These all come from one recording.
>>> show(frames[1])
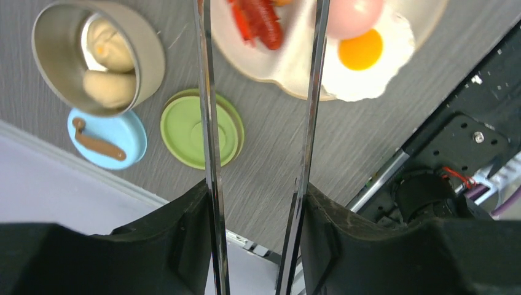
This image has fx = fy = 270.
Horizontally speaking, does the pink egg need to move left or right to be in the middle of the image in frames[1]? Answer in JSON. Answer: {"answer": "left"}
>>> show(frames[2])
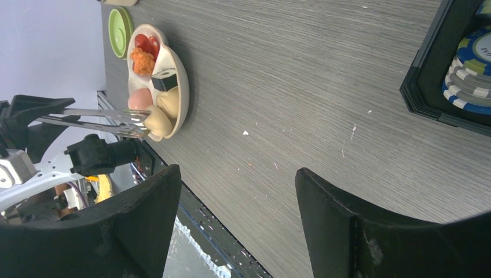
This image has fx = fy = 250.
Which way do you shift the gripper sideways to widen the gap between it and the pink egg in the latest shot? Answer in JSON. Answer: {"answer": "right"}
